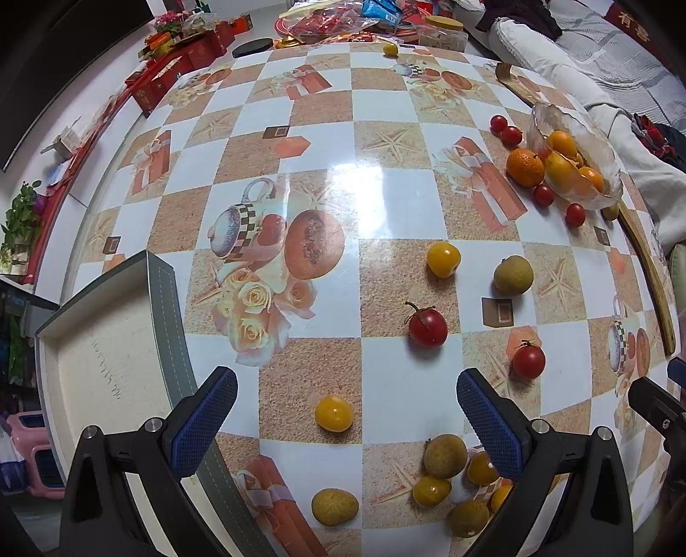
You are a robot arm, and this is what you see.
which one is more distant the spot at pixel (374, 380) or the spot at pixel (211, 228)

spot at pixel (211, 228)

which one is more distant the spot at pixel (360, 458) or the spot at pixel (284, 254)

spot at pixel (284, 254)

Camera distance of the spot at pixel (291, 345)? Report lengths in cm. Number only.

15.9

